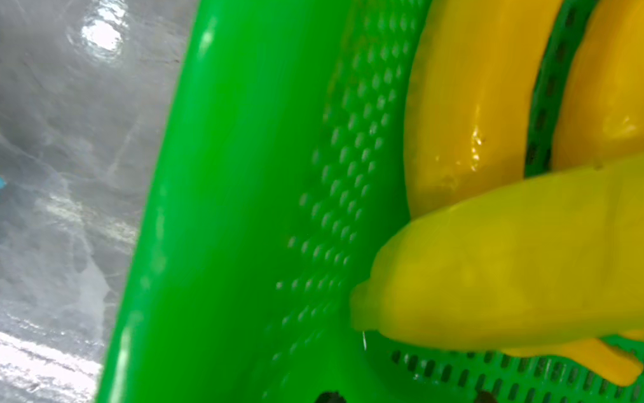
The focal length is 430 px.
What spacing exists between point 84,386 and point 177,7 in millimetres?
129

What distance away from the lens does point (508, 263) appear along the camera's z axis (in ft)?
0.310

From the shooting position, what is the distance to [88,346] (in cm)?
17.4

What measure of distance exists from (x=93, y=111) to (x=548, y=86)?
15.7 cm

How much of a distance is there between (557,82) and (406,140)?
6.3 centimetres

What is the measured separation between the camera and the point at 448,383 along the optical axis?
153 millimetres

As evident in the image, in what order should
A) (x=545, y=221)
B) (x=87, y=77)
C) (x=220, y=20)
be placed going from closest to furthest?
(x=220, y=20) < (x=545, y=221) < (x=87, y=77)

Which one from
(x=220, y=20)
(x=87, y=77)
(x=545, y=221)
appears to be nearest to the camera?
(x=220, y=20)

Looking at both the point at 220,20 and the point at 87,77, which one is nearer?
the point at 220,20

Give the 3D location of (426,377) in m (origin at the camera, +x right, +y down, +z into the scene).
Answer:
(0.038, 0.059, 0.154)

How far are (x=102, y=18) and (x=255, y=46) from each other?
0.122m

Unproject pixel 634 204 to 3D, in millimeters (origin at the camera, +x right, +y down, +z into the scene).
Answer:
(75, 1, 90)

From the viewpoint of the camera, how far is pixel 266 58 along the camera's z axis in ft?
0.204

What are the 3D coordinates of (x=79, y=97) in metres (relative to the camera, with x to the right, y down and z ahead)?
(-0.080, -0.034, 0.163)

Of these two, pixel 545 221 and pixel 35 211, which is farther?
pixel 35 211

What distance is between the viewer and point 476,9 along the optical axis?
0.341ft

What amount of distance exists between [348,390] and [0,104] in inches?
5.75

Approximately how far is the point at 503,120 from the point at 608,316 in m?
0.052

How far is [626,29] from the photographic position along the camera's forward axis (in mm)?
103

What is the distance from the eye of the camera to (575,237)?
9.2 cm

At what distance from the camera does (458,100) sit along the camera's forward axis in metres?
0.108

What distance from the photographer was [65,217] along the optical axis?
0.169 m
